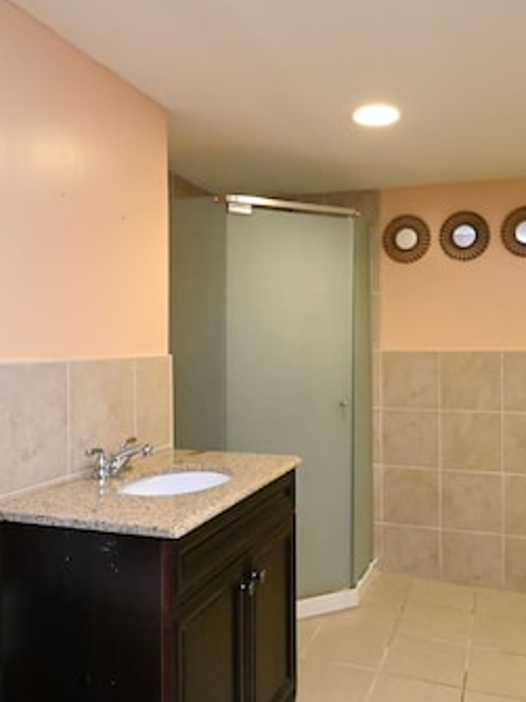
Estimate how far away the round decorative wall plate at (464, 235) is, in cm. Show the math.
Opposite edges: (439, 236), (489, 236)
Actual size ≈ 26.6 cm
Size in pixels = 489 - 439 = 50 px
Focal length ≈ 590 px
Depth = focal length · actual size / size in pixels = 590 · 26.6 / 50 = 313.9 cm
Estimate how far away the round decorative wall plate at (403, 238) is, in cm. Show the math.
Opposite edges: (405, 214), (405, 263)
Actual size ≈ 26.7 cm
Size in pixels = 263 - 214 = 49 px
Depth = focal length · actual size / size in pixels = 590 · 26.7 / 49 = 321.5 cm
